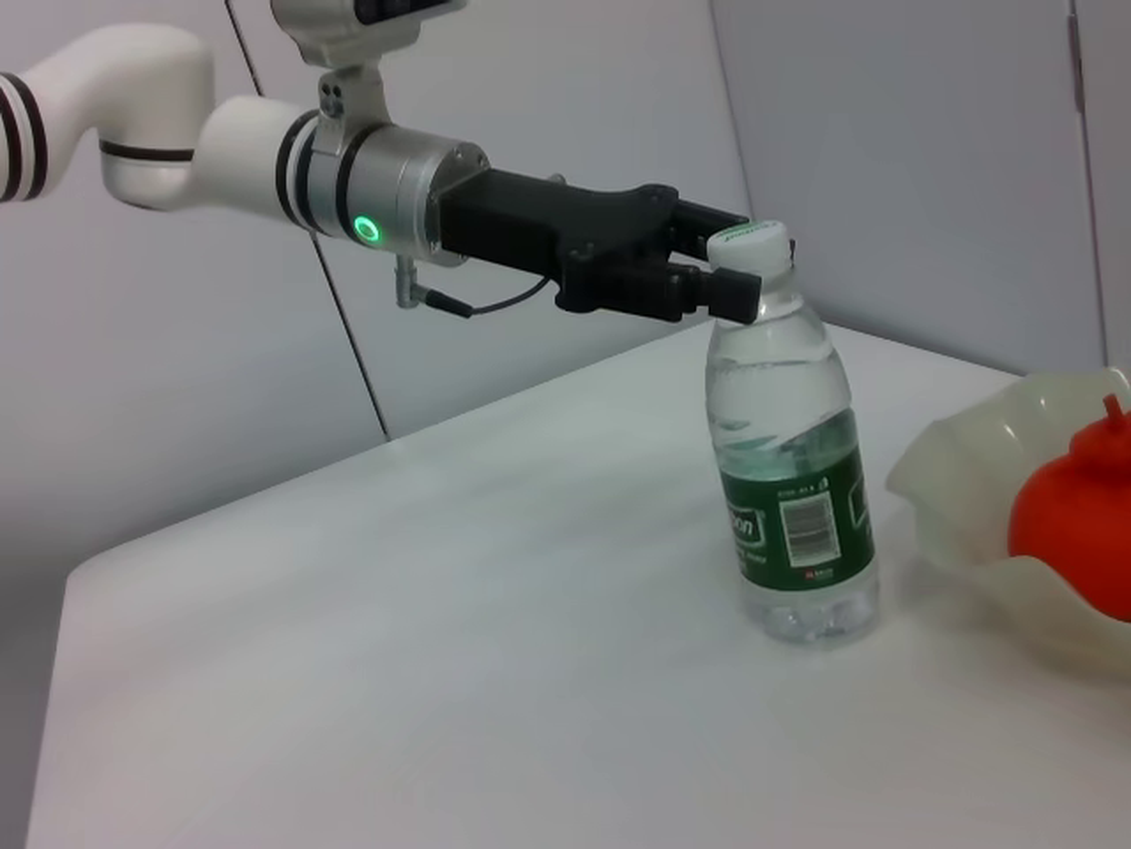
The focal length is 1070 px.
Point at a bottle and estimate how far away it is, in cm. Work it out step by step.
Location: (792, 476)
Edges: (745, 222), (821, 637)
Apparent size = √((821 − 745)² + (637 − 222)²) = 422 px
True size ≈ 17.9 cm
Depth = focal length × true size / apparent size = 1070 × 17.9 / 422 = 45.4 cm
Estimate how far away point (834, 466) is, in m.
0.432
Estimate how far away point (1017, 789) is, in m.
0.368
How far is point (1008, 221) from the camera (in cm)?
63.2
